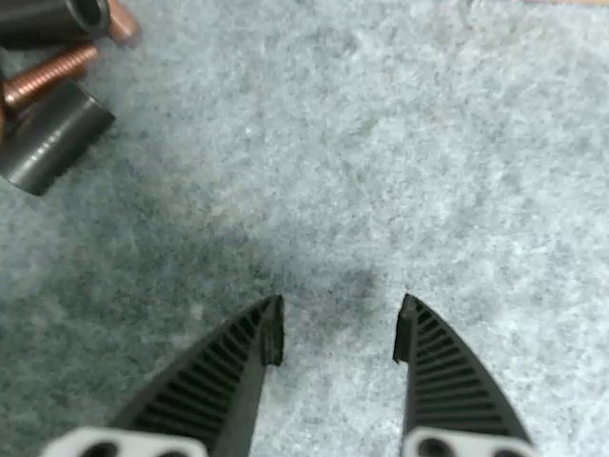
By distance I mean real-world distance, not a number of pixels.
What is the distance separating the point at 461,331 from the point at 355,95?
0.085 meters

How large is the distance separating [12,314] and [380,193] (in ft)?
0.391

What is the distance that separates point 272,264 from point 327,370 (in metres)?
0.037

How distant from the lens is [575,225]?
0.473 ft

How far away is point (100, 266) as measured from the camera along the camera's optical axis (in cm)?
13.3

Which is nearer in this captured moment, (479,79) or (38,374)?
(38,374)

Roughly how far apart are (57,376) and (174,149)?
7.7 centimetres

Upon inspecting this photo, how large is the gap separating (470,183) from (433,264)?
0.030 m

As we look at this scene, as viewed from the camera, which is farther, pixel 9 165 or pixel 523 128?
pixel 523 128

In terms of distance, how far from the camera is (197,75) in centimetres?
14.3

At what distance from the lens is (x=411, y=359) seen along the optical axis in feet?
0.324

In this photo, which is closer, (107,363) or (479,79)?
(107,363)

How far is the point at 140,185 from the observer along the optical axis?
137 millimetres

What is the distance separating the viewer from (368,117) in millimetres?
145

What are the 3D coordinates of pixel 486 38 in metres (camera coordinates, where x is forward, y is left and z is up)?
(0.152, -0.061, 0.067)

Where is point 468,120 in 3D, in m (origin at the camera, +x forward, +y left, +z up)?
(0.147, -0.052, 0.037)

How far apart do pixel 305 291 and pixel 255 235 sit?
2.4cm

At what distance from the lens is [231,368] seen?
0.096 metres

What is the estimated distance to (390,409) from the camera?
0.435 feet

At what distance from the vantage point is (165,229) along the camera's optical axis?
0.135 m

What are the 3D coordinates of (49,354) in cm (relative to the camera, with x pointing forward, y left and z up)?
(12.9, 7.9, -3.8)
